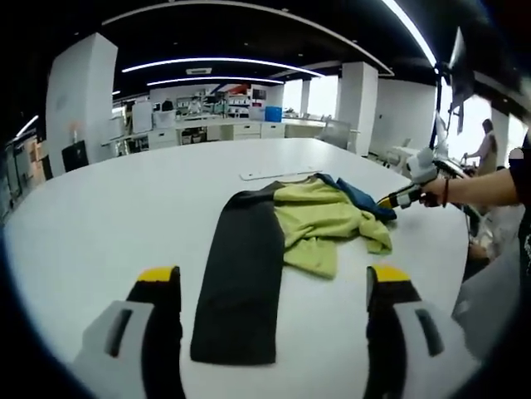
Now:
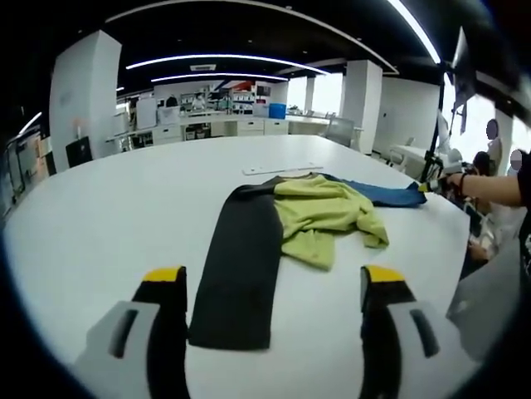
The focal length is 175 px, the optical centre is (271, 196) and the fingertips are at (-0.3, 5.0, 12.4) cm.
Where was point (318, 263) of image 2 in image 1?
[321, 271]
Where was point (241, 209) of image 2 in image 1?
[239, 217]
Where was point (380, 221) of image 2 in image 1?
[383, 227]
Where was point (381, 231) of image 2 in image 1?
[384, 237]
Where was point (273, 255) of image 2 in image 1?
[275, 265]
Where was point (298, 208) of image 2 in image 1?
[298, 214]
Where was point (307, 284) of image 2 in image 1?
[311, 294]
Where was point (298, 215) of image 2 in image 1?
[299, 222]
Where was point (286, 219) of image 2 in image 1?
[287, 227]
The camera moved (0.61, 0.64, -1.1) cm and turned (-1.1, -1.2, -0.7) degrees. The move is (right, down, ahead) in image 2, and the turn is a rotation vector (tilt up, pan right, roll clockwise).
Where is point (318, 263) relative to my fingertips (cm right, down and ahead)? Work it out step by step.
Match in image 1: (321, 271)
Lens distortion: small
Without the rotation = (321, 271) rotated by (1.1, 1.2, 0.7) degrees = (324, 268)
Shift in x = 324 - 318 = 6 px, too small to triangulate
Depth by eye: about 24.1 cm
Right of the camera: about 7.0 cm
Down from the camera: about 9.9 cm
Offset = (right, down, depth) - fingertips = (7.0, 9.9, 24.1) - (-0.3, 5.0, 12.4) = (7.3, 4.9, 11.7) cm
Between the fingers? no
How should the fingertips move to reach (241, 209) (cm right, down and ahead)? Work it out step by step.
Match in image 1: (239, 217)
Lens distortion: small
Without the rotation = (239, 217) rotated by (1.1, 1.2, 0.7) degrees = (243, 213)
Shift in y = 213 - 209 = 4 px, too small to triangulate
Depth by eye: about 34.5 cm
Right of the camera: about -6.2 cm
Down from the camera: about 2.7 cm
Offset = (right, down, depth) - fingertips = (-6.2, 2.7, 34.5) - (-0.3, 5.0, 12.4) = (-5.9, -2.3, 22.1) cm
Between the fingers? no
